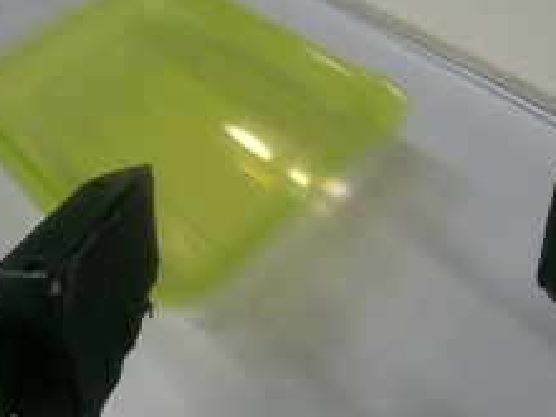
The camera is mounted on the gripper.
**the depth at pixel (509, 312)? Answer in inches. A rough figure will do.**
approx. 7 in

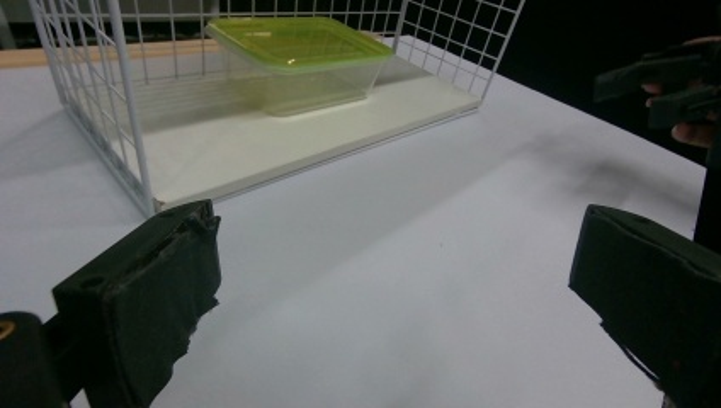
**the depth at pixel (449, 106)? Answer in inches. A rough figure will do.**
approx. 17 in

